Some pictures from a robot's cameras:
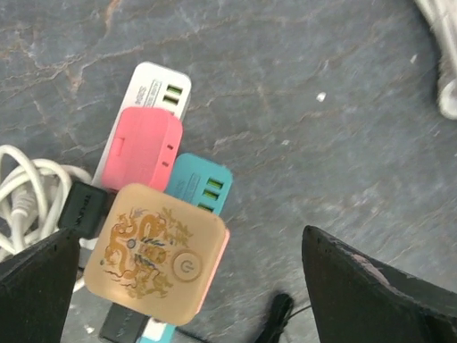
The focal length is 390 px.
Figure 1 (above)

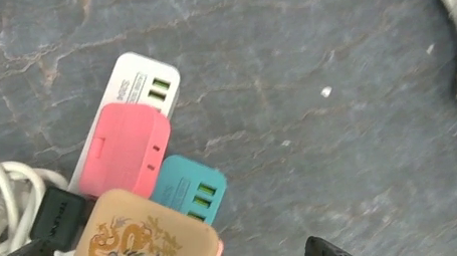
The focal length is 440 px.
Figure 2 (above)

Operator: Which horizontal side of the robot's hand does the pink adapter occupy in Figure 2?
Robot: left
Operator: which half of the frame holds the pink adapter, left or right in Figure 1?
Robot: left
